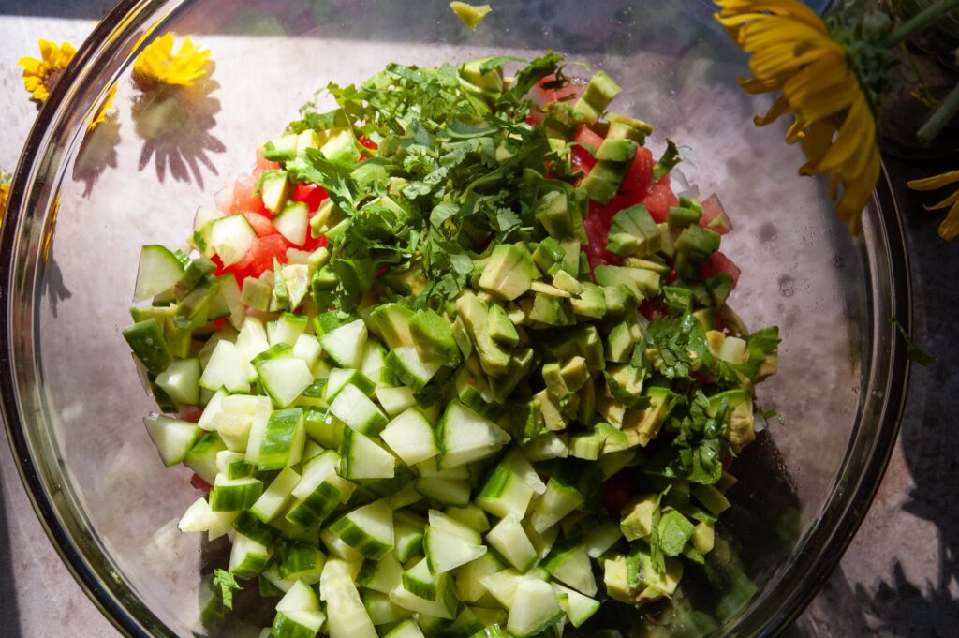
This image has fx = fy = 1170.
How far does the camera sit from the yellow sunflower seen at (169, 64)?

The depth is 15.3 in.

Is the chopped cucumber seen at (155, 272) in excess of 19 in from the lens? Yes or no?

No.

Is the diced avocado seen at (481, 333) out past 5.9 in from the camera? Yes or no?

Yes.

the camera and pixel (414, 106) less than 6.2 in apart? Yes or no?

No.

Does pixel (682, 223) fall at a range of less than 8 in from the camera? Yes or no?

No.

